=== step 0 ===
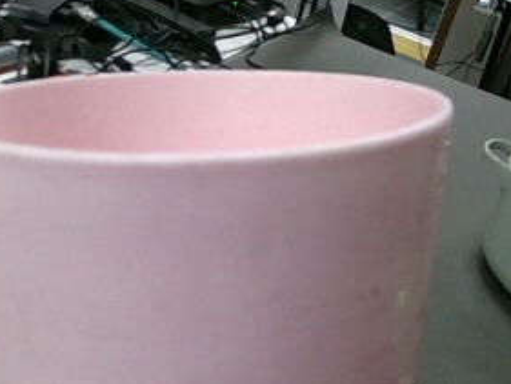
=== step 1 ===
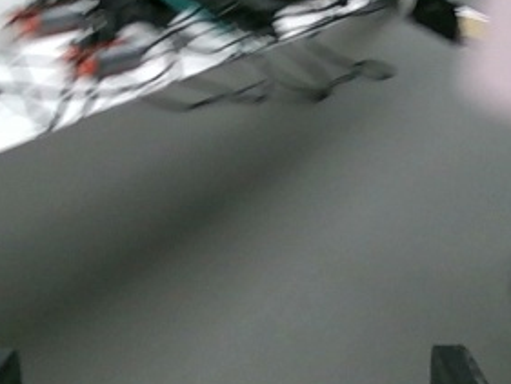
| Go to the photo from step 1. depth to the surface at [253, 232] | 706 mm |
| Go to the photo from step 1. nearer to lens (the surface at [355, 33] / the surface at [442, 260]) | the surface at [442, 260] |
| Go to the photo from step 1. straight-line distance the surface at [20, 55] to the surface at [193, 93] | 215 mm |
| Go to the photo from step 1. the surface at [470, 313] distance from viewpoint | 695 mm |
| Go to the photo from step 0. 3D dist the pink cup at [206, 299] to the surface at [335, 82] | 60 mm |
